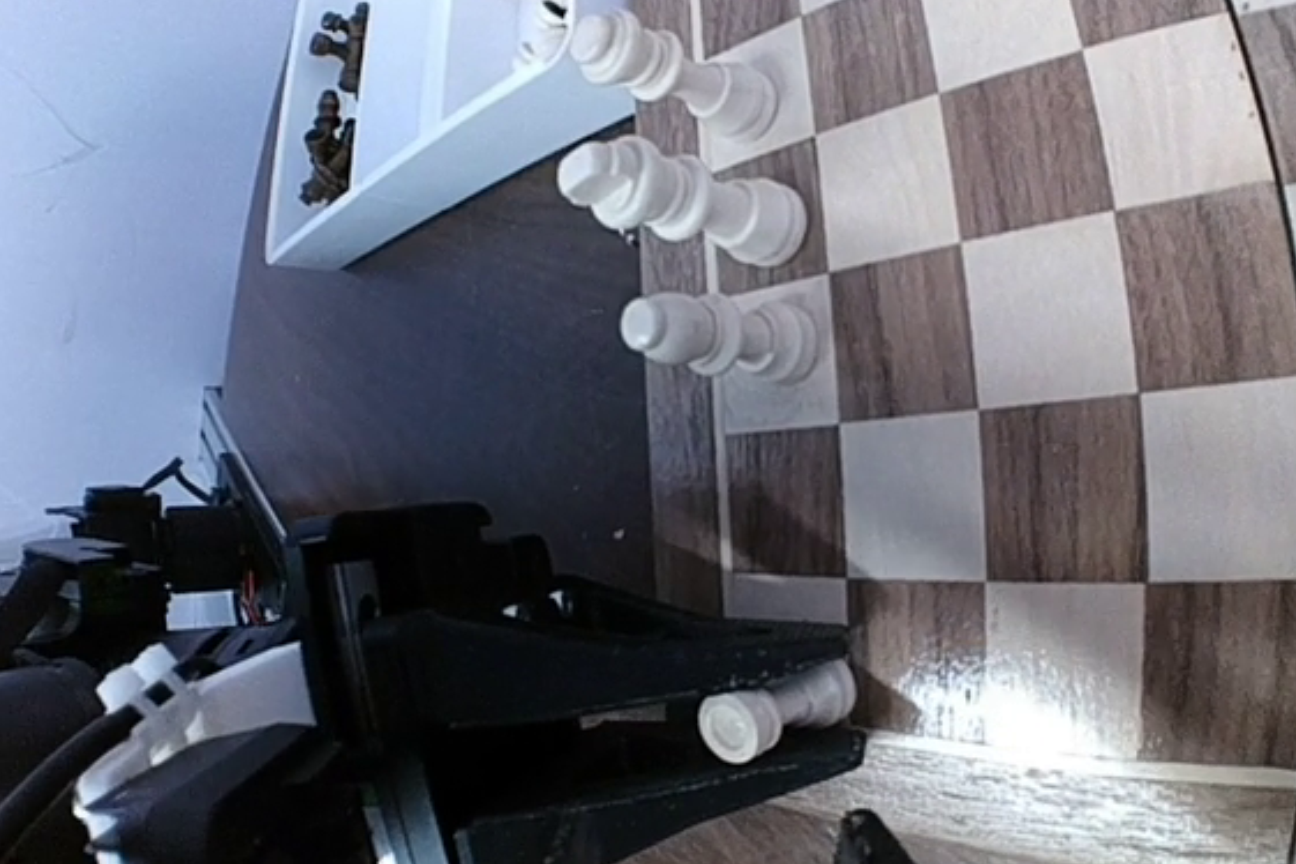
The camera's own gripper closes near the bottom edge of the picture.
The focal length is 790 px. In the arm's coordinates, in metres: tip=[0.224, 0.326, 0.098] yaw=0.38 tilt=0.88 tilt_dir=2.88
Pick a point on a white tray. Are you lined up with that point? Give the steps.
White tray: pixel (449, 118)
Where the gripper would land, going straight down: (936, 729)
Offset right in the image ≈ -0.147 m
Offset up in the image ≈ 0.165 m
Image right, in the arm's axes = (cos(yaw), sin(yaw)) = (cos(0.38), sin(0.38)) = (0.929, 0.371)
Image up, in the arm's axes = (-sin(yaw), cos(yaw)) = (-0.371, 0.929)
Move = offset right × image right + offset up × image up = -0.147 × (0.929, 0.371) + 0.165 × (-0.371, 0.929) = (-0.198, 0.099) m
Goal = tip + move = (0.224, 0.326) + (-0.198, 0.099) = (0.026, 0.425) m
Length of the move = √((-0.198)² + 0.099²) = 0.221 m
Lined up (within 0.02 m)? 0.221 ≥ 0.02, so no
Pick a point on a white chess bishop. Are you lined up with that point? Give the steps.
White chess bishop: pixel (708, 333)
Where the gripper would land, going straight down: (936, 729)
Offset right in the image ≈ -0.027 m
Offset up in the image ≈ 0.074 m
Image right, in the arm's axes = (cos(yaw), sin(yaw)) = (cos(0.38), sin(0.38)) = (0.929, 0.371)
Image up, in the arm's axes = (-sin(yaw), cos(yaw)) = (-0.371, 0.929)
Move = offset right × image right + offset up × image up = -0.027 × (0.929, 0.371) + 0.074 × (-0.371, 0.929) = (-0.053, 0.059) m
Goal = tip + move = (0.224, 0.326) + (-0.053, 0.059) = (0.171, 0.385) m
Length of the move = √((-0.053)² + 0.059²) = 0.079 m
Lined up (within 0.02 m)? 0.079 ≥ 0.02, so no
